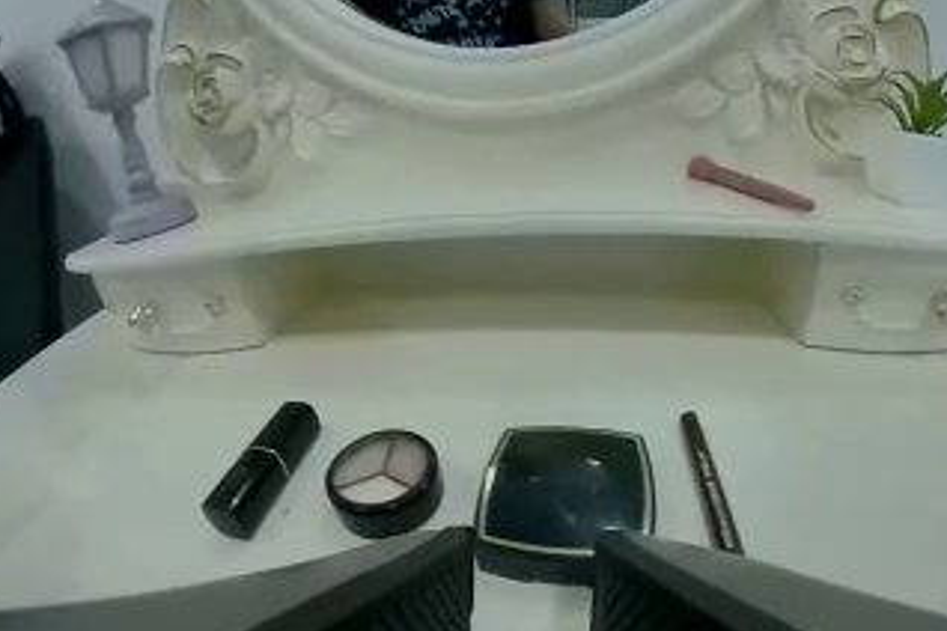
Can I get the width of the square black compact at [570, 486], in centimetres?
around 6.6 cm
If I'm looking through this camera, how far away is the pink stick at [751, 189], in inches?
around 10.1 in
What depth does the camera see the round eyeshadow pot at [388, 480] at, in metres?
around 0.173 m
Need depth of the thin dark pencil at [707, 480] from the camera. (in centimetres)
around 18.2 cm
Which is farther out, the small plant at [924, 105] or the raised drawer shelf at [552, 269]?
the raised drawer shelf
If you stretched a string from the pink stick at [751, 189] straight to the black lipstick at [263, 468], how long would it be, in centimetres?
around 30.4 cm
